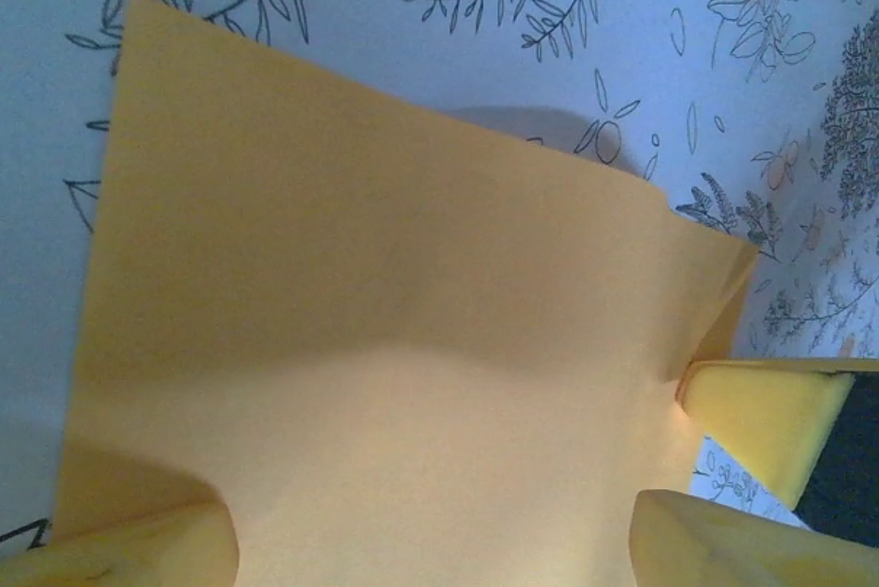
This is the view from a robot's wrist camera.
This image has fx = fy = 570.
Is the sheet located at (384,329) left or right of the gripper, and by how much?
Left 0.8 centimetres.

What forward advance puts the fingertips level with the sheet located at (384,329)?
(A) 4.4 centimetres
(B) 2.2 centimetres
(B)

